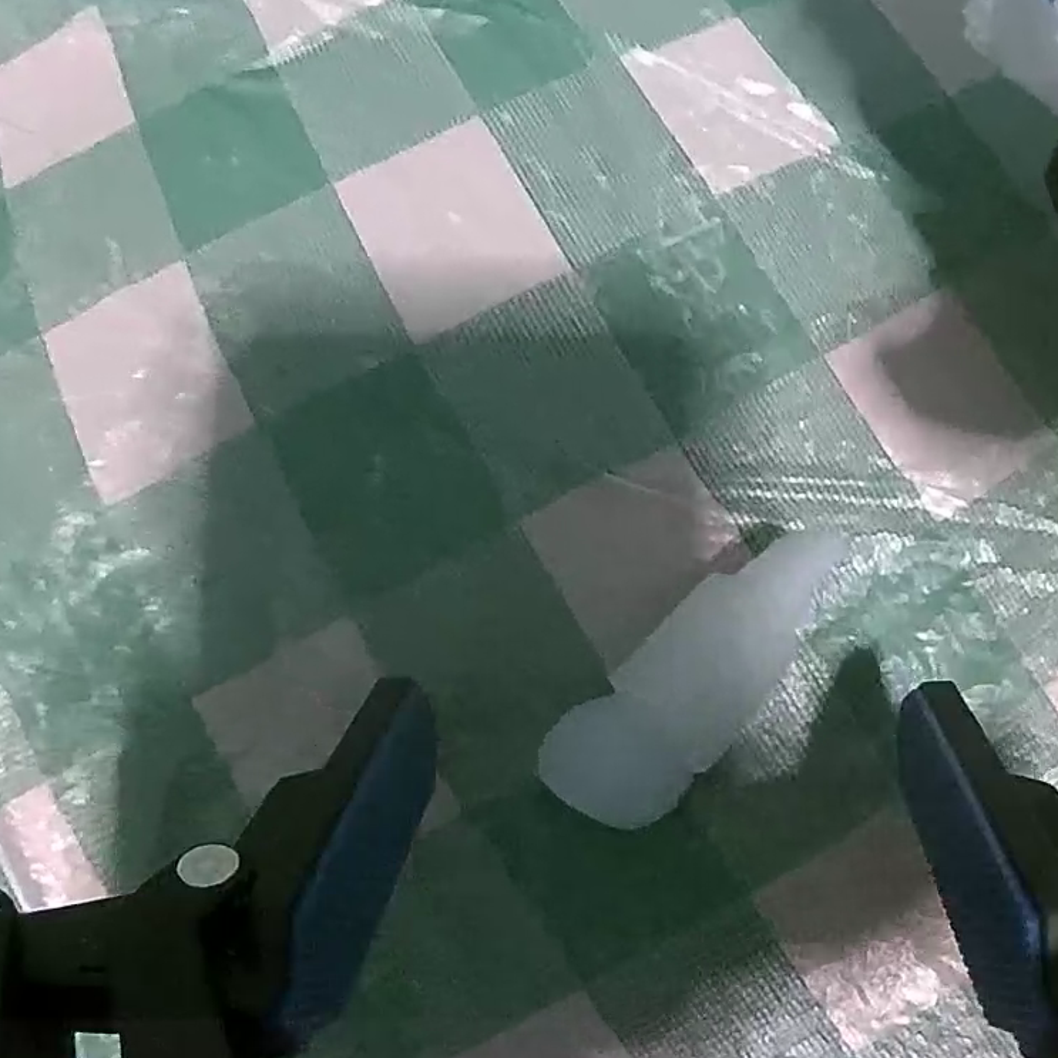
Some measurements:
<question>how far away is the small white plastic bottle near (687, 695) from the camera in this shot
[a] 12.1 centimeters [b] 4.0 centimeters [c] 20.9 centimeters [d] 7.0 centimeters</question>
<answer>a</answer>
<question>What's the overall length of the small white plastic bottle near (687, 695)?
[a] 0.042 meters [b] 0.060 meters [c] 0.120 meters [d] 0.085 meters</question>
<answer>b</answer>
